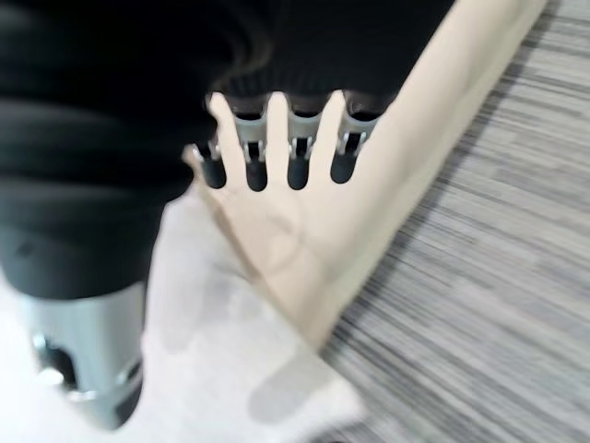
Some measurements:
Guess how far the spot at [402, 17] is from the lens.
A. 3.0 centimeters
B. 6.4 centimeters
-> B
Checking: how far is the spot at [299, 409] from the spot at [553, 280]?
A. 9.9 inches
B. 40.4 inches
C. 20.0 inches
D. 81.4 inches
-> C
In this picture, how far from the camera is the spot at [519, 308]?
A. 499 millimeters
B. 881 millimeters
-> A
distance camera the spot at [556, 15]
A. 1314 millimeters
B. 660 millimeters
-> B
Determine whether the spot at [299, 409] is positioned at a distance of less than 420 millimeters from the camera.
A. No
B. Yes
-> B
